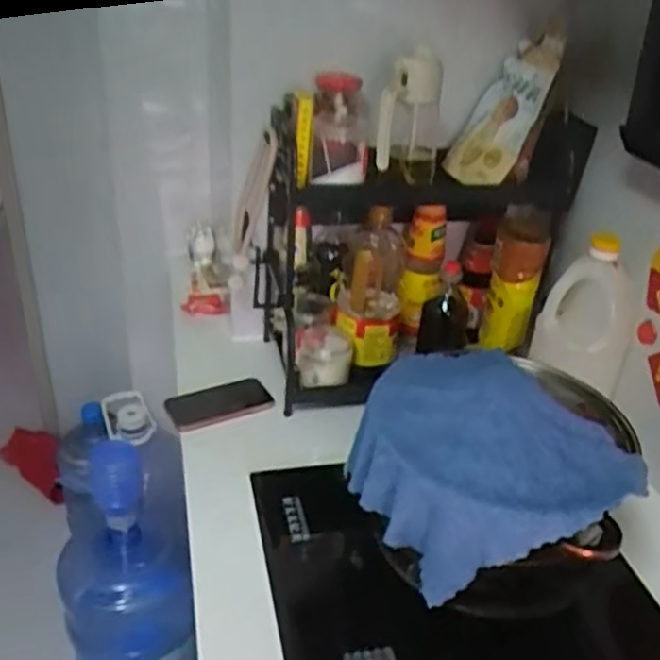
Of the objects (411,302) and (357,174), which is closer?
(357,174)

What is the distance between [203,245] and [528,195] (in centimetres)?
63.3

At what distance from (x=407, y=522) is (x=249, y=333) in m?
0.59

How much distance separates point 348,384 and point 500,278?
10.70 inches

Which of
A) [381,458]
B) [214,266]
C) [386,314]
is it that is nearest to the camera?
[381,458]

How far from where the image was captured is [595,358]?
92.3 cm

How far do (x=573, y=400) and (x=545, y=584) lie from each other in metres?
0.26

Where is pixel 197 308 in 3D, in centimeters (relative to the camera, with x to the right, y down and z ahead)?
(-24.2, -4.0, 126.2)

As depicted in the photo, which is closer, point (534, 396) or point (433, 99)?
point (534, 396)

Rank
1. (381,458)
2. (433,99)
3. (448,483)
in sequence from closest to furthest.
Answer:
(448,483) < (381,458) < (433,99)

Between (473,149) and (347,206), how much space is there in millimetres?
204

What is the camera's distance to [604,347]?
3.000 feet

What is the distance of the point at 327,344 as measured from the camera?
3.333ft

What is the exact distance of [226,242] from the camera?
55.31 inches

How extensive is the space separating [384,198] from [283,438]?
1.246 ft

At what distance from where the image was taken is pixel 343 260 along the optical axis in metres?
1.05

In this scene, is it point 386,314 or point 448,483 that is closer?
point 448,483

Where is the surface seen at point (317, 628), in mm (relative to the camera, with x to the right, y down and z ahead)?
(-22, 534, 1231)

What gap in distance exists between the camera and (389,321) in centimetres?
102.2

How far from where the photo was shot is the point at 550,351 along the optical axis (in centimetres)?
97.3

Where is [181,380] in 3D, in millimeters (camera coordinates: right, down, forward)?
(-264, 91, 1227)

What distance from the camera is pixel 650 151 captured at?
855 millimetres

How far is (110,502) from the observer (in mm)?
1272
